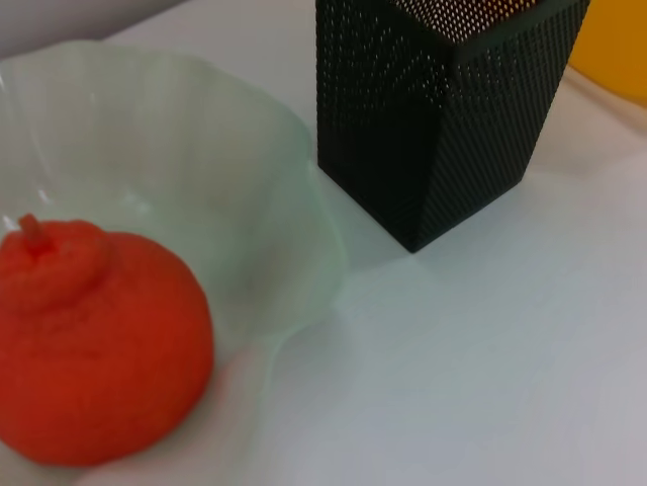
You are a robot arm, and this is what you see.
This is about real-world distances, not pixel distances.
**Question:** How far would I have to move to get from point (623, 18) to point (37, 391) in a straight line? Tell me briefly.
**Answer:** Roughly 30.0 centimetres in a straight line.

**Question:** what depth is point (623, 18) at
Answer in a sentence.
**Answer:** I'd say 30.1 centimetres.

**Question:** please estimate depth for point (252, 237)
Tell me briefly.
**Answer:** Somewhere near 27.4 centimetres.

**Question:** whats closer to the camera point (500, 449) or point (626, 88)
Answer in a sentence.
**Answer:** Point (500, 449) is closest.

**Question:** What's the distance to point (189, 291) from the camera position? Tell me briefly.
**Answer:** 21.0 centimetres from the camera.

**Question:** Any idea how far point (252, 237) is from point (189, 291)? Tell me briefly.
**Answer:** About 6.8 centimetres.

**Question:** I'm wondering how far point (191, 123) is from point (626, 88). Tell me briefly.
**Answer:** Looks like 22.3 centimetres.

